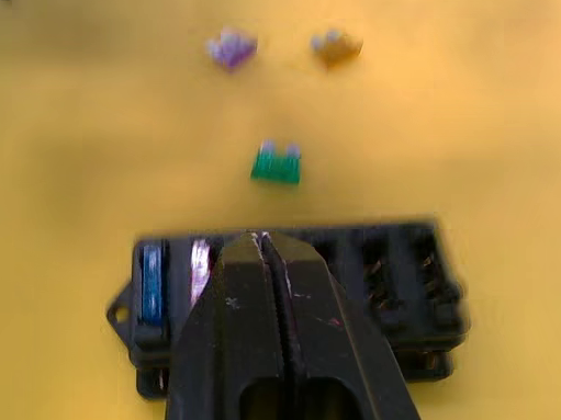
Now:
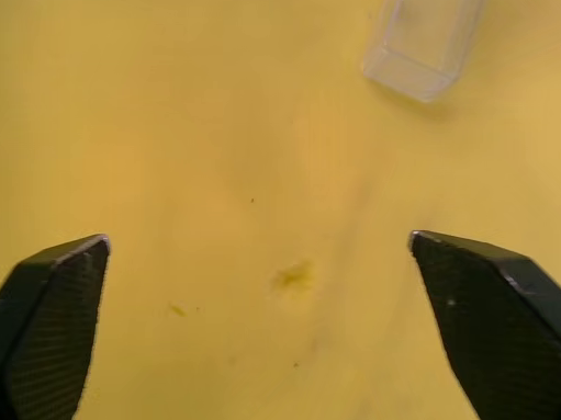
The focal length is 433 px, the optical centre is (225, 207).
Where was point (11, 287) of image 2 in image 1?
on the gripper
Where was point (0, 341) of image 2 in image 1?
on the gripper
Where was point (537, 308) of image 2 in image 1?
on the gripper
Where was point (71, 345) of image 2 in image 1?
on the gripper
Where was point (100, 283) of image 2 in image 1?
on the gripper
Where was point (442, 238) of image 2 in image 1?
on the gripper
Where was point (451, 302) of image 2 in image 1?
on the gripper
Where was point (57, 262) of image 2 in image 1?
on the gripper
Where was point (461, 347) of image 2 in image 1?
on the gripper
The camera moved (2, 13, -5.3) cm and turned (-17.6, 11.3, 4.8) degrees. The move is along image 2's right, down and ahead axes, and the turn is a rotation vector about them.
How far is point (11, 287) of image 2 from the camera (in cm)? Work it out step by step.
Match in image 1: it moves with the camera, so can't triangulate
Depth ≈ 6.9 cm
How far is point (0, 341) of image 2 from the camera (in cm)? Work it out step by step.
Match in image 1: it moves with the camera, so can't triangulate
Depth ≈ 5.9 cm
